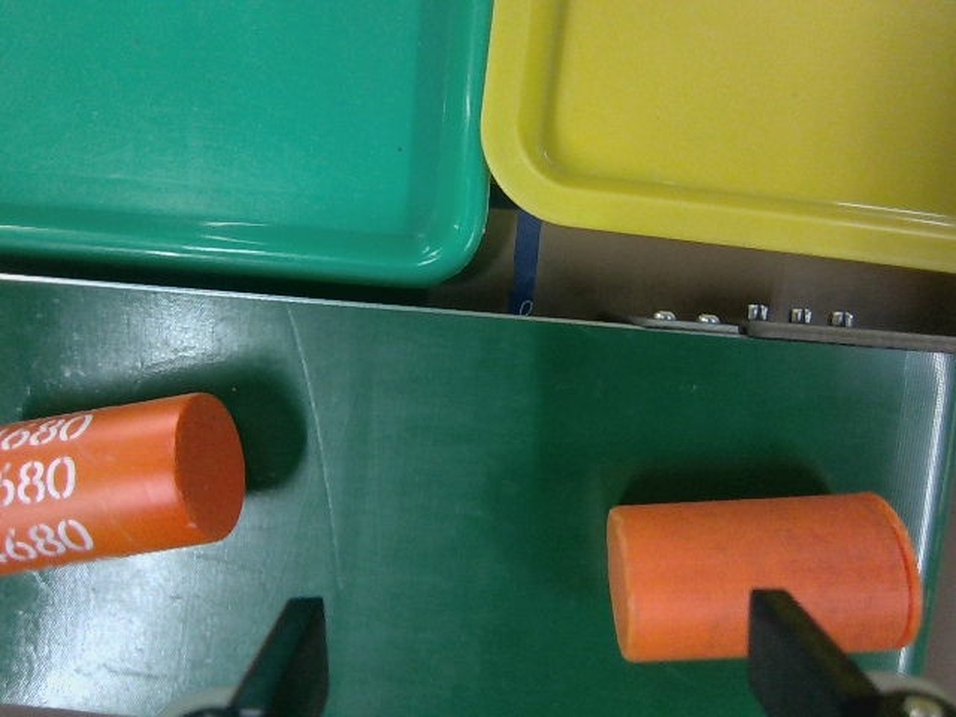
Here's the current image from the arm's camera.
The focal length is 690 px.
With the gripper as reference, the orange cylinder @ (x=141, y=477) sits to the left.
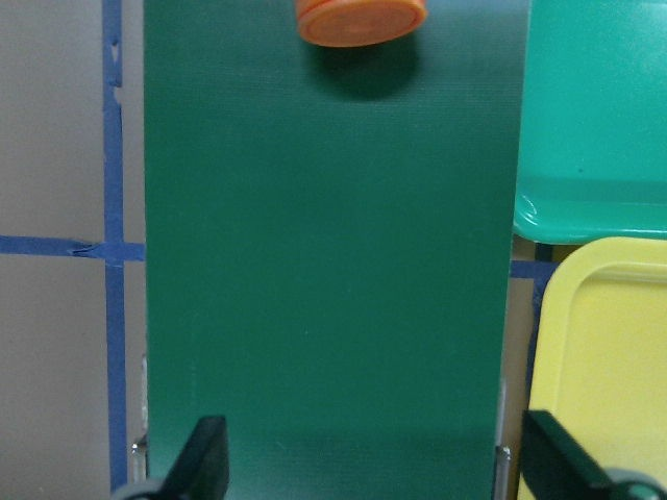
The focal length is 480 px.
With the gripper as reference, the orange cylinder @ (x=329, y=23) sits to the left.
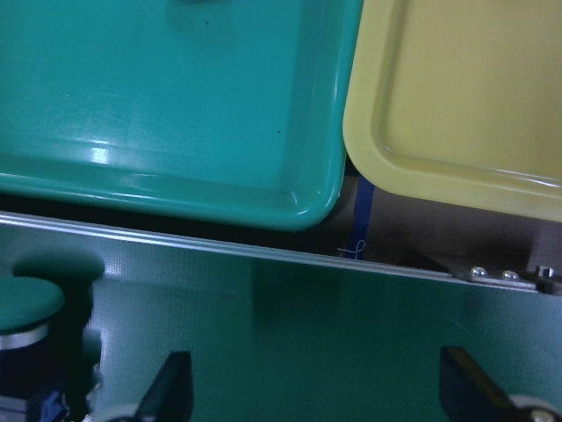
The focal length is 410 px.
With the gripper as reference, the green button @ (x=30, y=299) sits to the left.
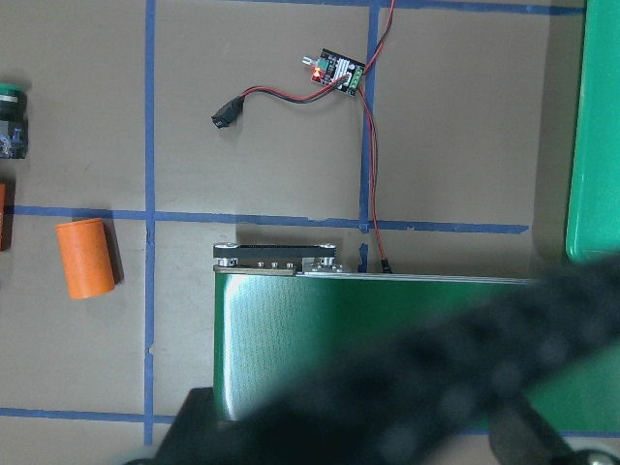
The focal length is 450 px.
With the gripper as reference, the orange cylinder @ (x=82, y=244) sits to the left.
